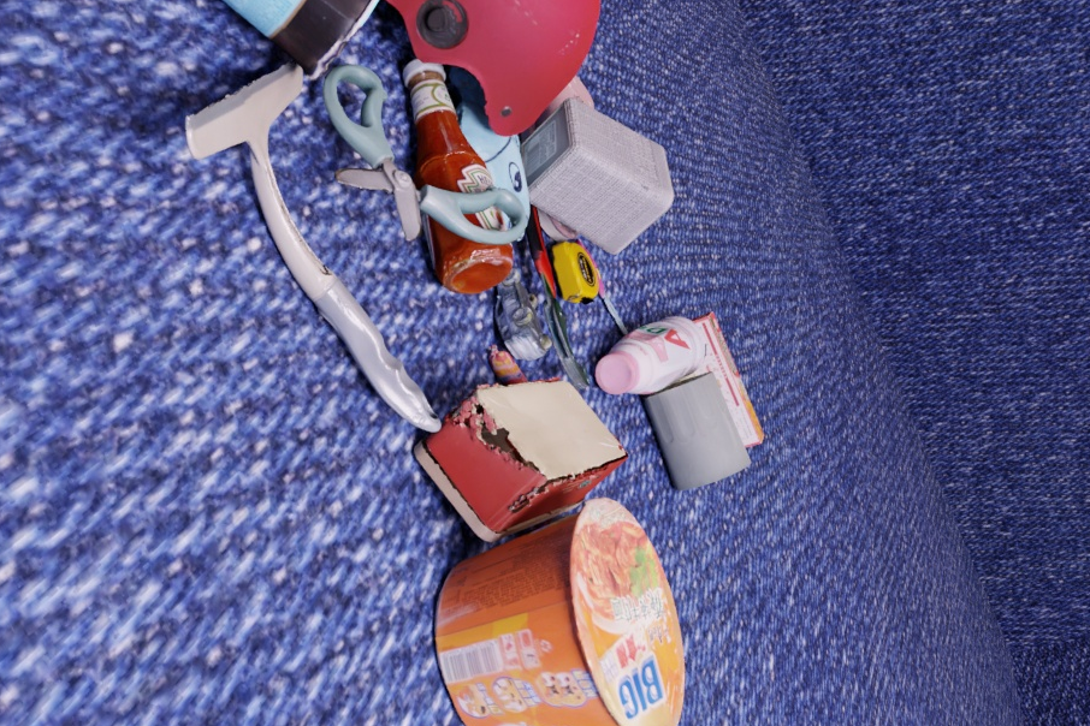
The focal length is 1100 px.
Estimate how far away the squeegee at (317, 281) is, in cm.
68.0
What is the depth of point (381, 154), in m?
0.769
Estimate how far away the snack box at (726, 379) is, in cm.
124.0
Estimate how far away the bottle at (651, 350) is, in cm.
112.5
